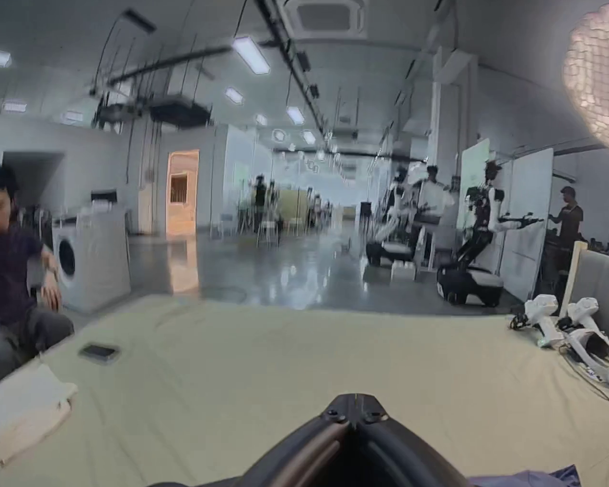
> Are the camera and the spot at (134, 160) separated by more than 11 m?
Nope
> how far away is the spot at (225, 211) from the camera in this shot
6.70 m
> Camera distance of the spot at (545, 114)?
4.66 m
> Camera-to-spot at (215, 135) range?
6.57 m
> How distant is the spot at (248, 152) from the spot at (225, 211)?
1.79 m
> From the spot at (545, 114), how far is the spot at (134, 160)?
10.59 m
